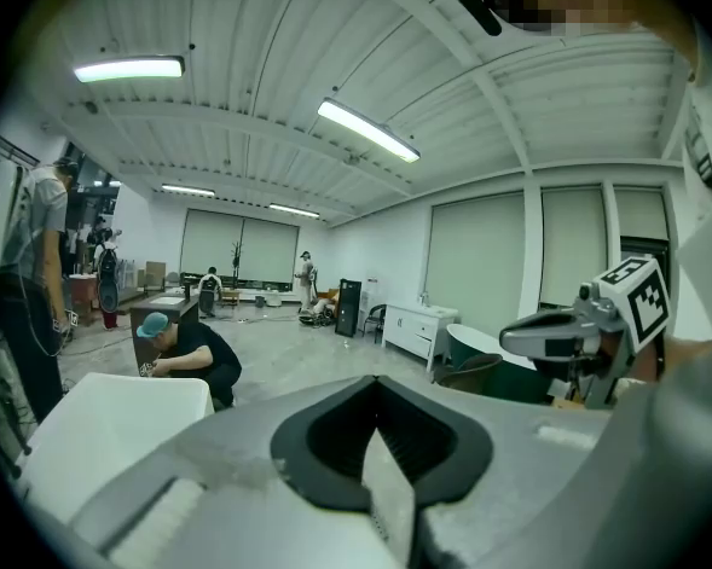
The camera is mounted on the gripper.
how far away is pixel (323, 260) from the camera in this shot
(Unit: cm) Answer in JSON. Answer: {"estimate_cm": 515.6}
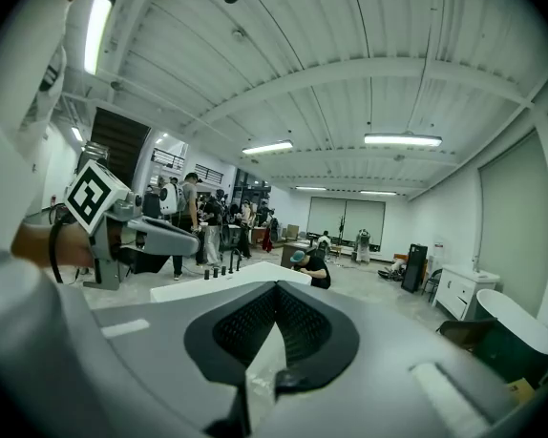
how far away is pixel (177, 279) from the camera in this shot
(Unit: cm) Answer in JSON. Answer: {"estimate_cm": 205.8}
